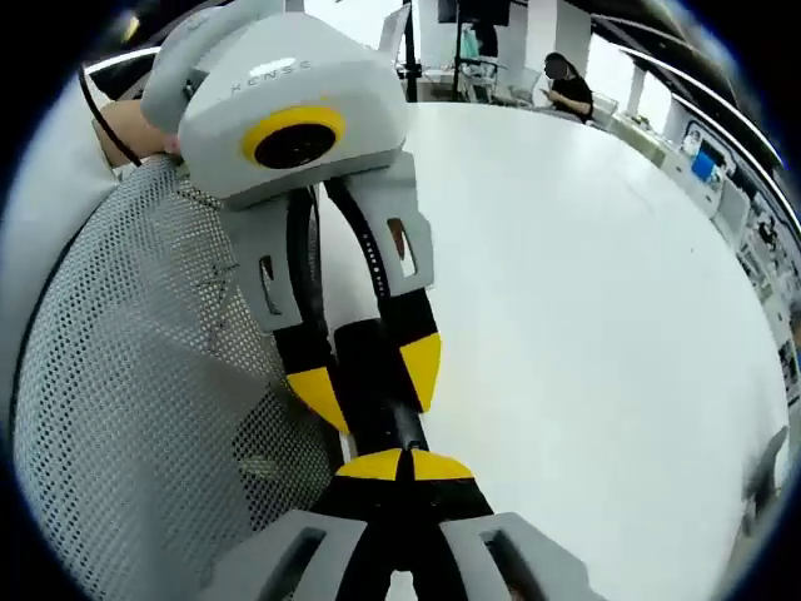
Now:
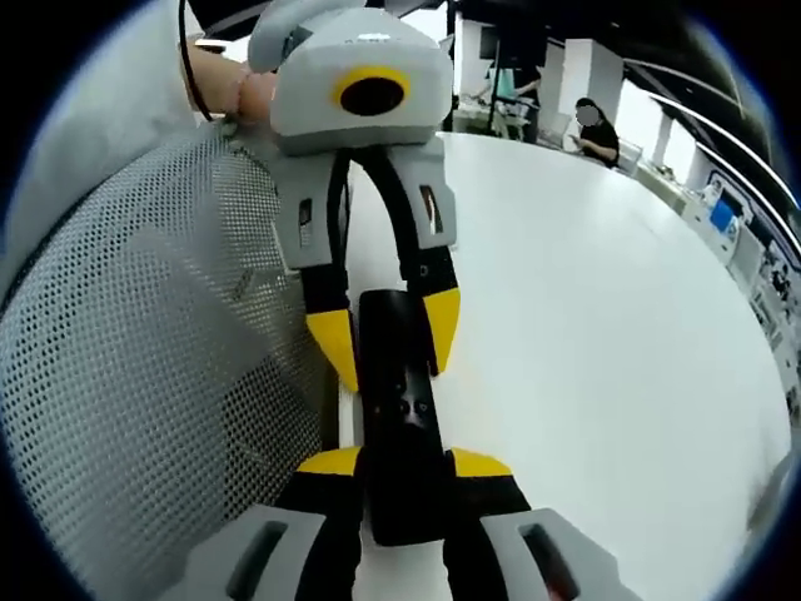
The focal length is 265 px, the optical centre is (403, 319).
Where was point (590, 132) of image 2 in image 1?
[560, 85]
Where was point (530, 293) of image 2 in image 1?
[516, 296]
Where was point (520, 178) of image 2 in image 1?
[494, 151]
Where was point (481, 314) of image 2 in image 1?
[468, 330]
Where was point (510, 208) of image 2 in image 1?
[488, 191]
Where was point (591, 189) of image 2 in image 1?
[569, 154]
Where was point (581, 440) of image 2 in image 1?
[572, 445]
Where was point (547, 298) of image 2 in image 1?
[535, 299]
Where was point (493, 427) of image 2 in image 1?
[489, 447]
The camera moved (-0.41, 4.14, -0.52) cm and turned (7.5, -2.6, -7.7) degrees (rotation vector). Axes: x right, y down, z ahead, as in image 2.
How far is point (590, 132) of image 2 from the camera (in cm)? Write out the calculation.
Match in image 1: (560, 85)
Lens distortion: too large to triangulate
Depth by eye ≈ 152.6 cm
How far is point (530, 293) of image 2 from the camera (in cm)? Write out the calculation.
Match in image 1: (516, 296)
Lens distortion: too large to triangulate
Depth by eye ≈ 20.0 cm
